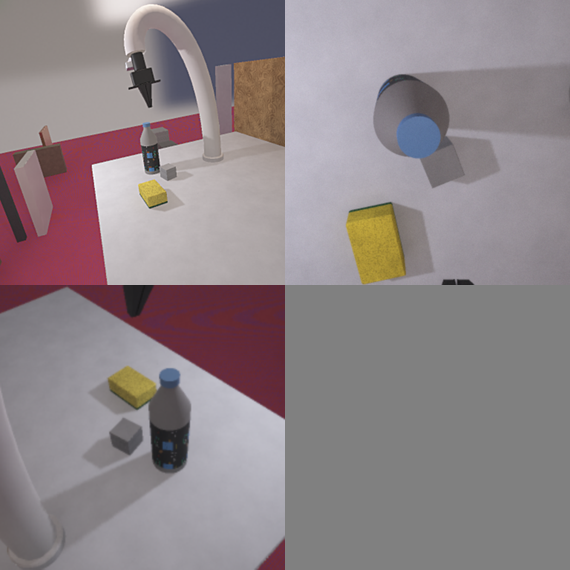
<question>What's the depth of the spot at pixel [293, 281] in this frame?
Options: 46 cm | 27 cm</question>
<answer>46 cm</answer>
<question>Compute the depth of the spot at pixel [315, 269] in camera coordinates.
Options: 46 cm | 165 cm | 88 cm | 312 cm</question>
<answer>46 cm</answer>
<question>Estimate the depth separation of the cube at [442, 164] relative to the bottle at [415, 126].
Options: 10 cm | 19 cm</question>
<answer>19 cm</answer>
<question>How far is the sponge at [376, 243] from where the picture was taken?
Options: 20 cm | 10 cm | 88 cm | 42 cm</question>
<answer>42 cm</answer>
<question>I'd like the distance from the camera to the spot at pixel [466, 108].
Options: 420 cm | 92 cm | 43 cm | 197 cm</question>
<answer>43 cm</answer>
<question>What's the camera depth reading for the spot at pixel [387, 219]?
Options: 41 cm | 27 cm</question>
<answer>41 cm</answer>
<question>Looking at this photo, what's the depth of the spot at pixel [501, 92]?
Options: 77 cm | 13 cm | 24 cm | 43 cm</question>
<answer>43 cm</answer>
